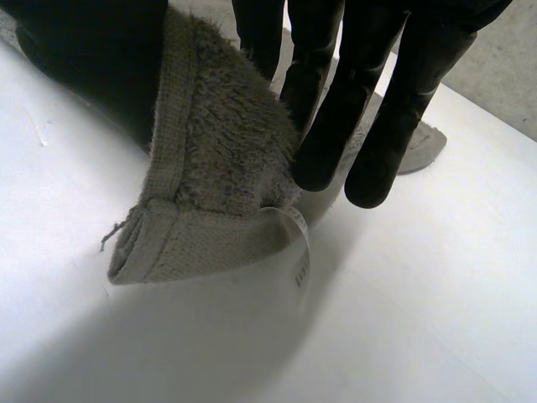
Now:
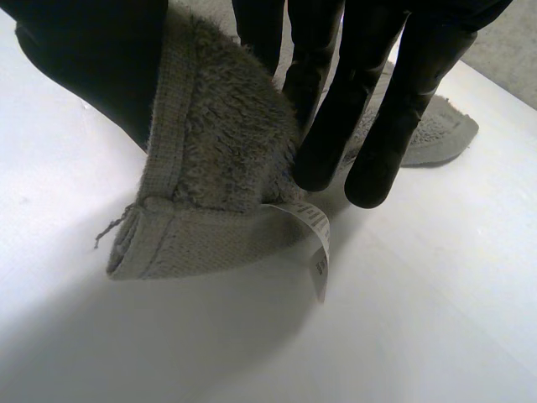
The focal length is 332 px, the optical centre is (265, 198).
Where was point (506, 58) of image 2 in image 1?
[471, 72]
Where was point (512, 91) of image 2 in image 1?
[479, 103]
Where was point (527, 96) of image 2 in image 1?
[493, 108]
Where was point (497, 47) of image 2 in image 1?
[462, 62]
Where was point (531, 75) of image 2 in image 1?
[495, 88]
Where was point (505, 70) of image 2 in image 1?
[471, 84]
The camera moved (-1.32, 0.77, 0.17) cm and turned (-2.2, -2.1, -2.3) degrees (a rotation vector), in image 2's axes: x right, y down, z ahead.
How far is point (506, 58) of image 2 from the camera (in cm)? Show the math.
Same point in image 1: (471, 72)
Lens distortion: small
Without the rotation = (471, 72) rotated by (2.2, 2.1, 2.3) degrees = (497, 63)
Disparity in x = 497 - 506 = -9 px, too small to triangulate
Depth by eye ≈ 54.0 cm
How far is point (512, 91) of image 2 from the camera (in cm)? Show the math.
Same point in image 1: (479, 103)
Lens distortion: small
Without the rotation = (479, 103) rotated by (2.2, 2.1, 2.3) degrees = (503, 96)
Disparity in x = 503 - 512 = -9 px, too small to triangulate
Depth by eye ≈ 55.3 cm
